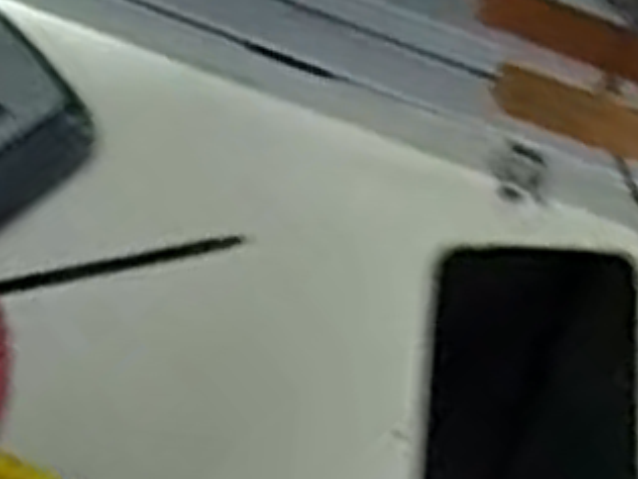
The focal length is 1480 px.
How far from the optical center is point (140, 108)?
23.09 inches

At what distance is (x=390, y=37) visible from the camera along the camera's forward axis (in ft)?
1.898

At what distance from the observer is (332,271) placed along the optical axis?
562 millimetres

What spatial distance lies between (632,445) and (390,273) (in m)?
0.111

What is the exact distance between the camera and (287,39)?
58.7 centimetres

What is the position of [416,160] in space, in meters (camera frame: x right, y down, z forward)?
(0.037, -0.030, 0.569)

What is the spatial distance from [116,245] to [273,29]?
10.3 cm

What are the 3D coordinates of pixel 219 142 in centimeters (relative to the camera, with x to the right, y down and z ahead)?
(-3.7, -3.7, 58.1)

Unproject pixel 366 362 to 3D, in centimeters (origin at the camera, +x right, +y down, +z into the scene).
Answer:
(1.8, 4.5, 54.8)

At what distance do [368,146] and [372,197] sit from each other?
0.81 inches

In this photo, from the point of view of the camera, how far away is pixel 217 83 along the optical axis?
586 millimetres

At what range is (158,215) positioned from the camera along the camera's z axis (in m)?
0.577

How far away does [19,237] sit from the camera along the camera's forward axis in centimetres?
57.9

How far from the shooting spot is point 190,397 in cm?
55.5

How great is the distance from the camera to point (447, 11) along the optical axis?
57.4cm
